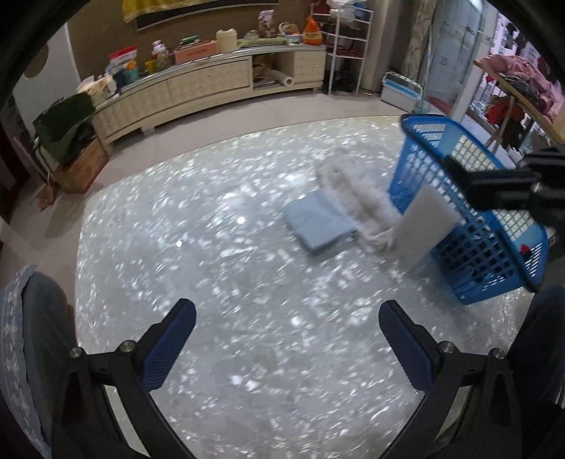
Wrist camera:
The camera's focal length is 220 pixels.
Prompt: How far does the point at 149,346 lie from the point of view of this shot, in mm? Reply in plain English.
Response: The point at 149,346 sits 62 mm from the camera.

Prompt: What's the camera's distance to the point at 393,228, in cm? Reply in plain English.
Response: From where the picture was taken, the point at 393,228 is about 25.6 cm away.

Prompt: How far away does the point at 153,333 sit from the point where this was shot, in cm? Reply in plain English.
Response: The range from the camera to the point at 153,333 is 7.0 cm.

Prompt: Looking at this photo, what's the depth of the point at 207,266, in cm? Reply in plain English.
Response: The depth of the point at 207,266 is 24.4 cm.

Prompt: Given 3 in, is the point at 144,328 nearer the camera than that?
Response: no

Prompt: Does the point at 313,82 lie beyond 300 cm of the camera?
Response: no

